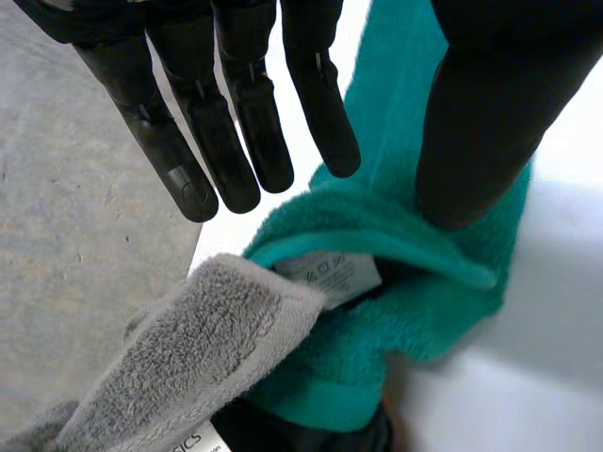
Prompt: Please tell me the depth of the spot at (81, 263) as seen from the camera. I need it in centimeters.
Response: roughly 50.1 centimeters

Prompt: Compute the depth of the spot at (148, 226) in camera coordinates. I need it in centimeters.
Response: roughly 54.7 centimeters

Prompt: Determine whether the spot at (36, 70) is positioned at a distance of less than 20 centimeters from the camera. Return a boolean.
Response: false

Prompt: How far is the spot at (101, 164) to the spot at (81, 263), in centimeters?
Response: roughly 13.9 centimeters

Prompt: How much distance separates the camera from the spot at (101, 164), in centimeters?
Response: roughly 51.1 centimeters

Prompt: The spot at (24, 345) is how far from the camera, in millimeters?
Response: roughly 470 millimeters

